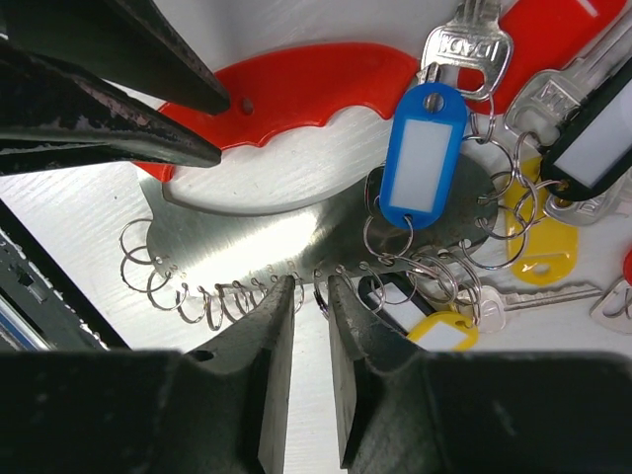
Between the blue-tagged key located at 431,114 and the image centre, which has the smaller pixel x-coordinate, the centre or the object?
the centre
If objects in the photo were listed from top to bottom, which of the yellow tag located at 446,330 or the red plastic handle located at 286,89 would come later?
the yellow tag
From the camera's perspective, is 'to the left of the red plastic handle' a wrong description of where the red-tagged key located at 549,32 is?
yes
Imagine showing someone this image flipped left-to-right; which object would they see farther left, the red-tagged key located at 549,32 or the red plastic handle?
the red-tagged key
